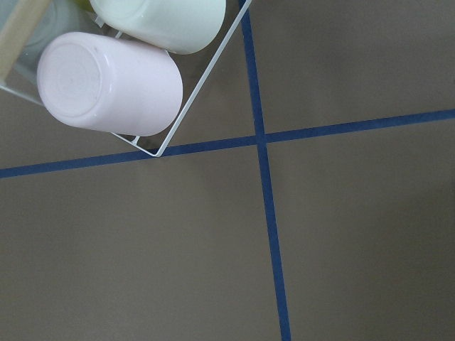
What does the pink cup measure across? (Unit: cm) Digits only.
5.9
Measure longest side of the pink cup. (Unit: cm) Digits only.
10.1
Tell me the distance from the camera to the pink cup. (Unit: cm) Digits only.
19.7
